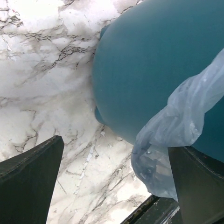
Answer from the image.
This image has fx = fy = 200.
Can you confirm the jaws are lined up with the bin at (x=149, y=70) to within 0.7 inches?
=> no
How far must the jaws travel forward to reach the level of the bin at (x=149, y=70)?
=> 1.9 inches
